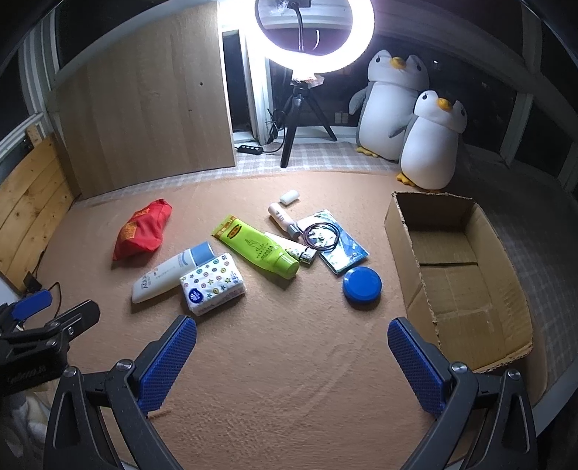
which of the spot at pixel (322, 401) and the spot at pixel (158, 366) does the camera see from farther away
The spot at pixel (322, 401)

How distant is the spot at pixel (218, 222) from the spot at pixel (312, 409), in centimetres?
31.6 centimeters

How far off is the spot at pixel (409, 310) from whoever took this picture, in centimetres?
23.7 centimeters

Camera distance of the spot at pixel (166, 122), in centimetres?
42.9 centimeters

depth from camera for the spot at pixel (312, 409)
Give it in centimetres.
18.5 centimeters

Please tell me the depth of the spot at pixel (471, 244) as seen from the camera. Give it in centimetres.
29.8 centimeters

